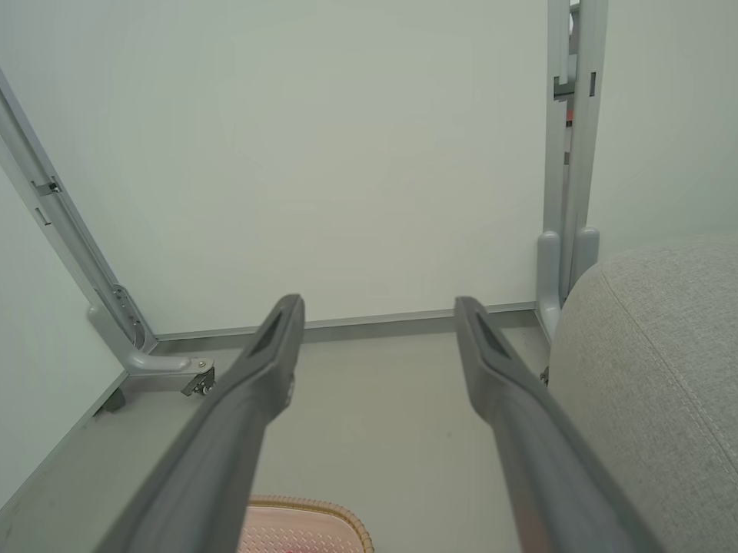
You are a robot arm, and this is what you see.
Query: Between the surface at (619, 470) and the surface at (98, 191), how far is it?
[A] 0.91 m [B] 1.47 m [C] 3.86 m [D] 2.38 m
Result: A
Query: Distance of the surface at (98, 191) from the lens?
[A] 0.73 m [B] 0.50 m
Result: A
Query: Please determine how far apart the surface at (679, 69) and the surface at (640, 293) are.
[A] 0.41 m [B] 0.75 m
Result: A
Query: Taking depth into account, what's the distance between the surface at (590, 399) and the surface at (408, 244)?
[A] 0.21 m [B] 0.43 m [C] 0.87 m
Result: B
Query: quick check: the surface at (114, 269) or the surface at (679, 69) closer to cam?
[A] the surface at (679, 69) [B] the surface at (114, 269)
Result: A
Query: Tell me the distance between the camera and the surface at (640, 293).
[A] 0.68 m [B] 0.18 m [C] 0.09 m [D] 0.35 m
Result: D
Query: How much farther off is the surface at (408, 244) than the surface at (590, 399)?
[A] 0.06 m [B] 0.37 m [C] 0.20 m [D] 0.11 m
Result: B
